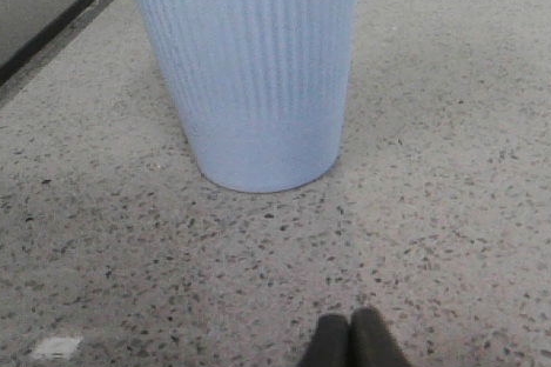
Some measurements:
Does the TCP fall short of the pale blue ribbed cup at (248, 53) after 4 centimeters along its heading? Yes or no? yes
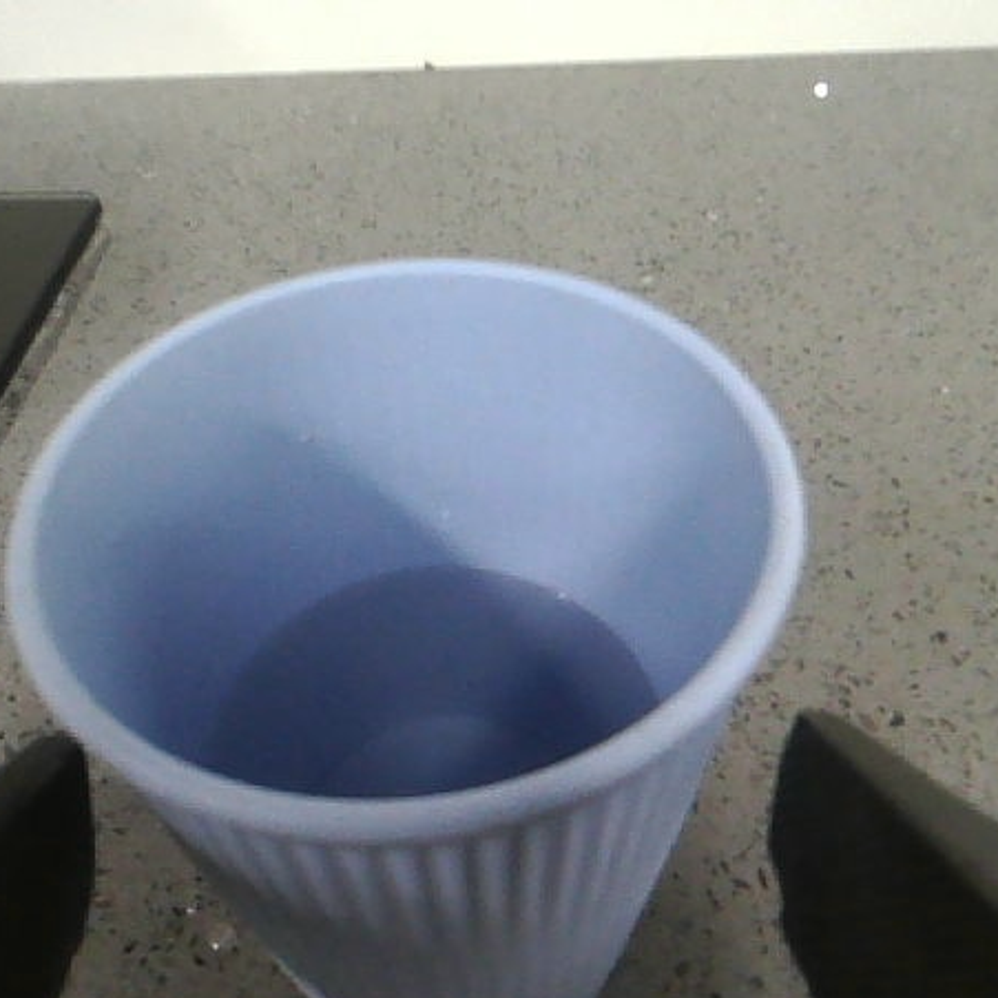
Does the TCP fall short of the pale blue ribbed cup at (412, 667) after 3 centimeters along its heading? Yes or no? yes
